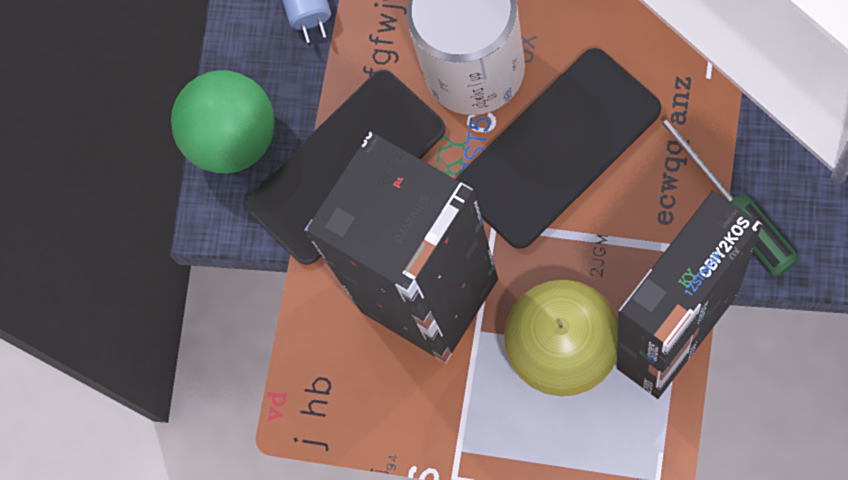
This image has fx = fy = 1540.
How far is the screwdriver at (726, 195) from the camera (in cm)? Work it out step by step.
Actual size ~ 13.6 cm
Edges: (664, 121), (788, 268)
Apparent size = sqrt((788 - 664)**2 + (268 - 121)**2) = 192 px
Distance = focal length * actual size / apparent size = 1540 * 13.6 / 192 = 109.1 cm
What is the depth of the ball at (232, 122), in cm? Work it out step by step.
Actual size ~ 7.1 cm
Edges: (171, 122), (273, 122)
Apparent size = 273 - 171 = 102 px
Distance = focal length * actual size / apparent size = 1540 * 7.1 / 102 = 107.2 cm
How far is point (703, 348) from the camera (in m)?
1.058
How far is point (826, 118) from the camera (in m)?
1.085
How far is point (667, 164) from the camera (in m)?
1.096
